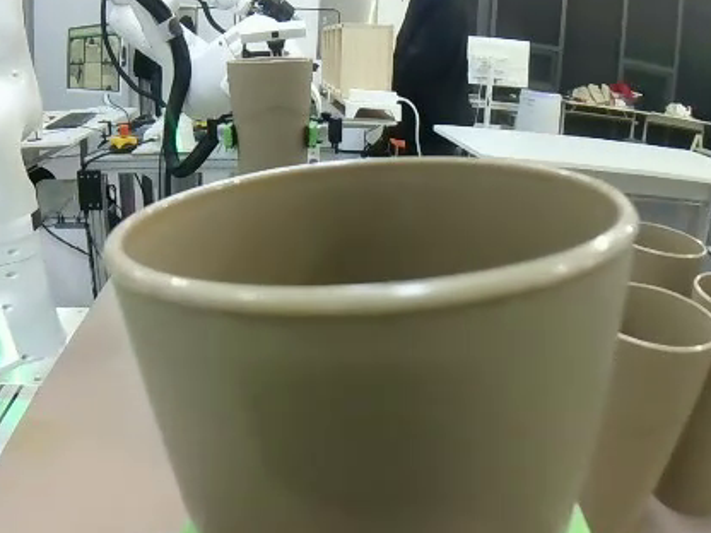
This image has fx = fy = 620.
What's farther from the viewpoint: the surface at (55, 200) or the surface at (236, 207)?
surface at (55, 200)
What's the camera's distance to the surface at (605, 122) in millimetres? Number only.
5987
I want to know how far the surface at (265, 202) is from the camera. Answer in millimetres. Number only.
117
